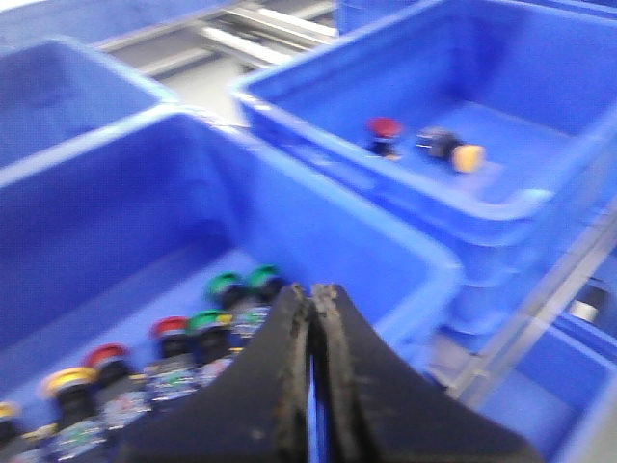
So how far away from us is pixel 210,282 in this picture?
459 mm
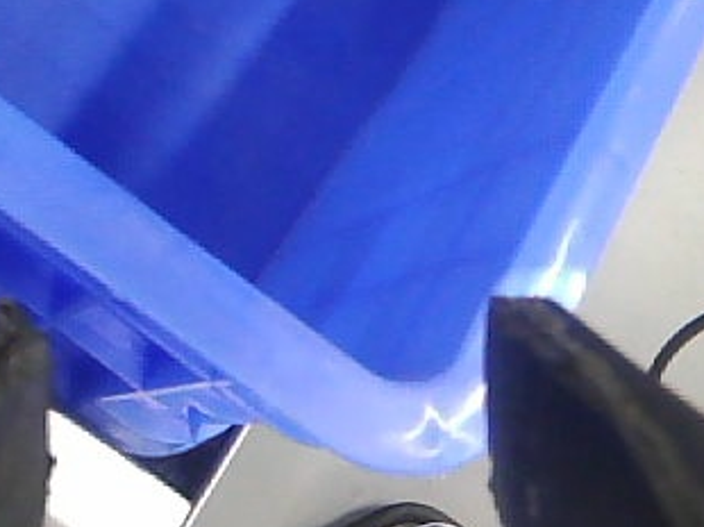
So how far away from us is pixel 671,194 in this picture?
1330 mm
